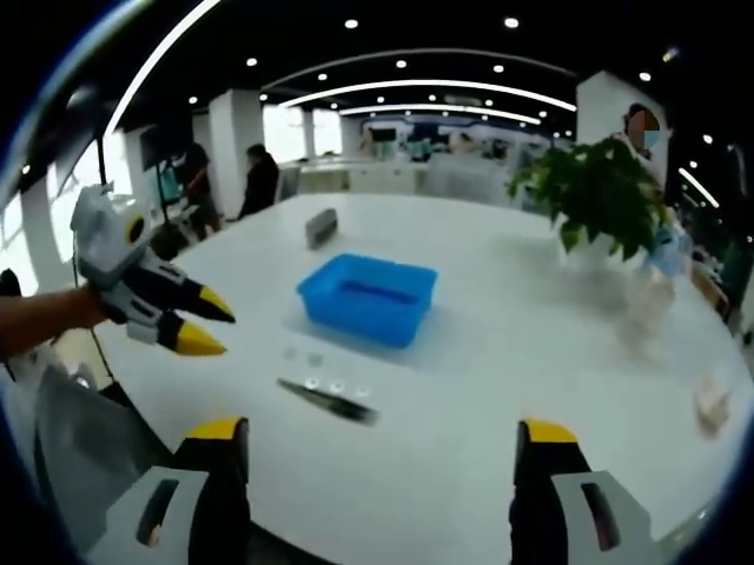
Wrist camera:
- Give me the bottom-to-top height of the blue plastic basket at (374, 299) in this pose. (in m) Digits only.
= 0.053
